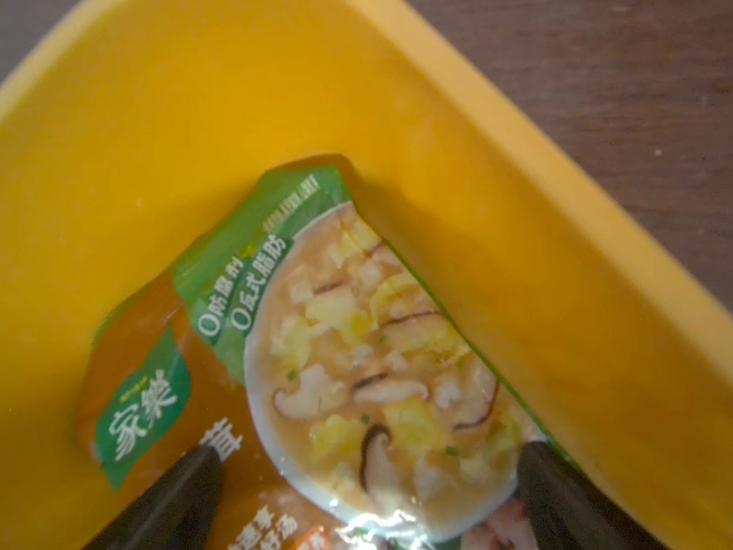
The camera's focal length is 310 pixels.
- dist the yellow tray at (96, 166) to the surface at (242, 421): 77 mm
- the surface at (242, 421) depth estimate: 90 mm
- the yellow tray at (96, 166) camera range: 79 mm
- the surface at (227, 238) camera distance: 93 mm
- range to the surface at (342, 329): 94 mm
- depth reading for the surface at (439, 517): 90 mm
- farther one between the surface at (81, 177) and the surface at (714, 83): the surface at (714, 83)
